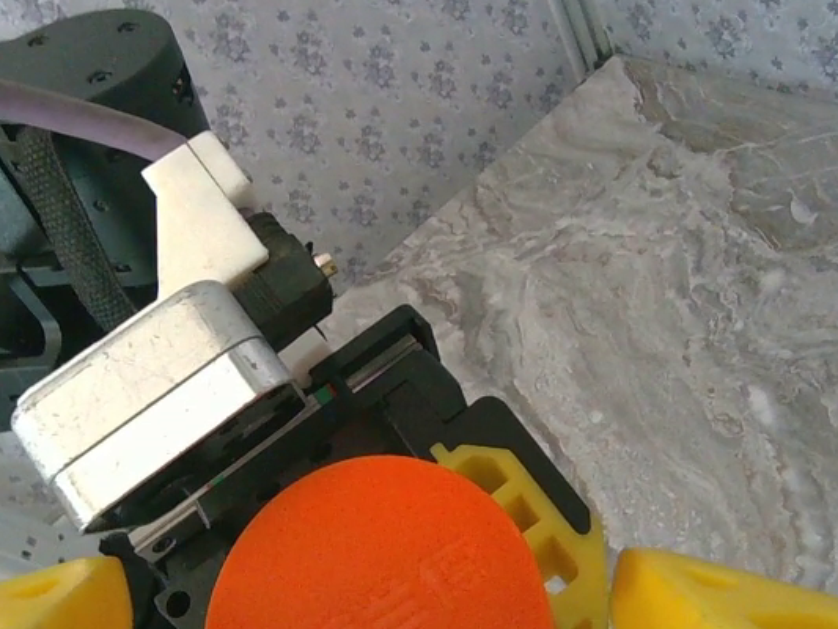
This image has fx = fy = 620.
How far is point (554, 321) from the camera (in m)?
0.572
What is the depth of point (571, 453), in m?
0.489
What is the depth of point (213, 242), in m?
0.111
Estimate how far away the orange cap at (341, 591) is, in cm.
8.8
